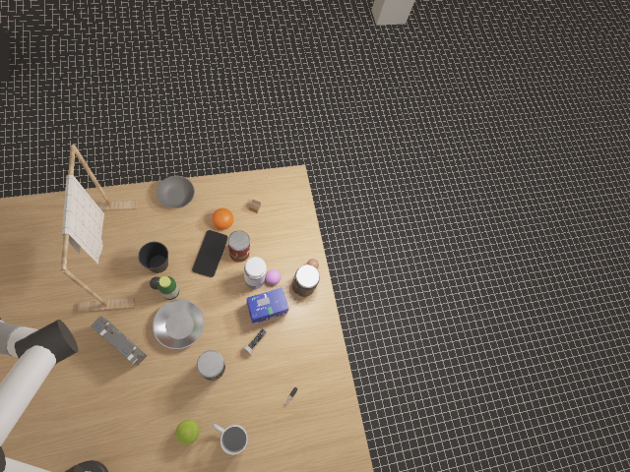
**I want the one farther from the camera, the cup at 154,257 or the spot at pixel 576,306.**
spot at pixel 576,306

**depth from camera for the spot at pixel 269,371
Measure in m. Leave out the unit.**
1.38

**Range to the spot at pixel 497,454 in m? Leave out the unit.**
2.01

**The spot at pixel 568,317 and the can at 211,365: which of them is farther from the lens?**
spot at pixel 568,317

**Measure the spot at pixel 497,454 to the spot at pixel 257,286, straight line. Measure in m. Leave out the unit.**
1.38

**I want to know how far the bowl at 175,192 is from the can at 211,365. Measure in m. Leave out the unit.**
0.61

